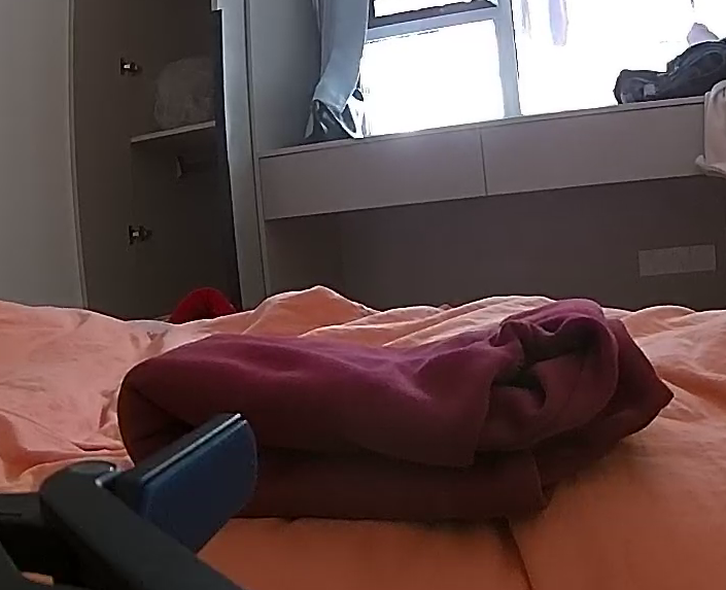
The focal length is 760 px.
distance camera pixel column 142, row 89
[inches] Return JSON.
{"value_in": 99.0}
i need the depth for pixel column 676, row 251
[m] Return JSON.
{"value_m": 2.305}
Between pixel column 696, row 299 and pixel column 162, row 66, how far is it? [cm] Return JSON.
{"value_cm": 201.0}
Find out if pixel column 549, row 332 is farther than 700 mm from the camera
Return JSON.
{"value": false}
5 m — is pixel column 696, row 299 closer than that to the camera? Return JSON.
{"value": true}
